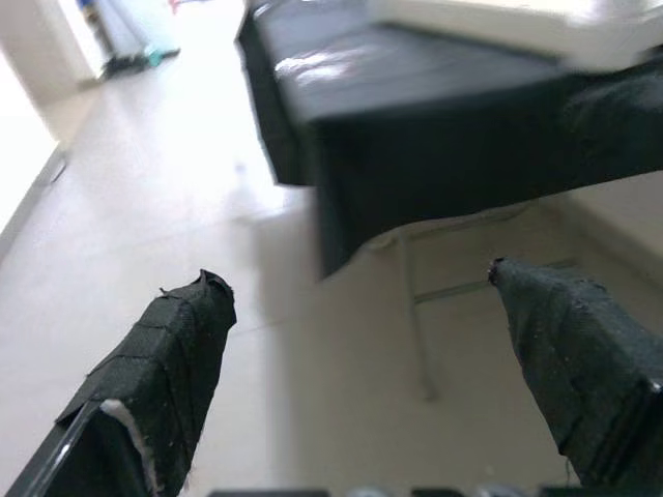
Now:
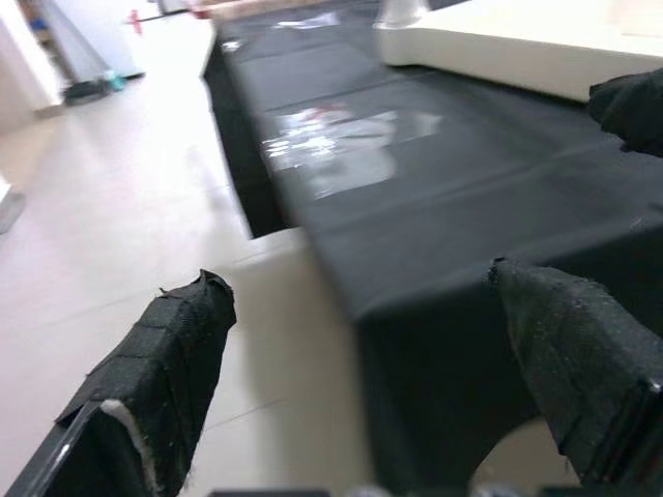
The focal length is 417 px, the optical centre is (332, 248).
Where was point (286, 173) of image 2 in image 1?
moved
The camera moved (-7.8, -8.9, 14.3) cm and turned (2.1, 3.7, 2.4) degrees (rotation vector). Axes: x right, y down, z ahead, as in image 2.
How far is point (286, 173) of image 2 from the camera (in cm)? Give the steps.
Match in image 1: it moved, so can't triangulate
Depth ≈ 35.7 cm
